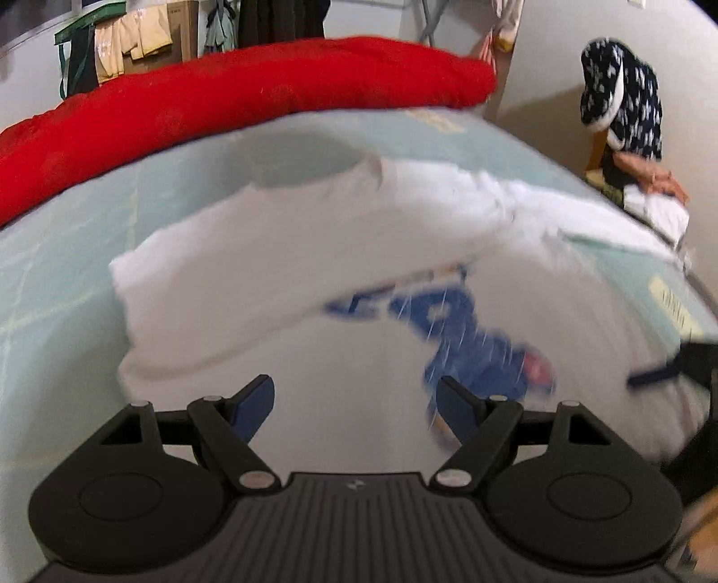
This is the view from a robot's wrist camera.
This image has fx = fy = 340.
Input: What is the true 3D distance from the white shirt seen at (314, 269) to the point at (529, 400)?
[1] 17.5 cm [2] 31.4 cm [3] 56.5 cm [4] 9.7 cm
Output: 1
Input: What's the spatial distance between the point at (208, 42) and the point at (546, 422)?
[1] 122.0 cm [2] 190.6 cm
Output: 2
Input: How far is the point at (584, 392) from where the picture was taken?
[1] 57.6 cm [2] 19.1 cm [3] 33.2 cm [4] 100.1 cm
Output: 2
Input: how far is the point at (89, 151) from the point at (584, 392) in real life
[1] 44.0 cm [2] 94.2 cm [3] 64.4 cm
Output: 3
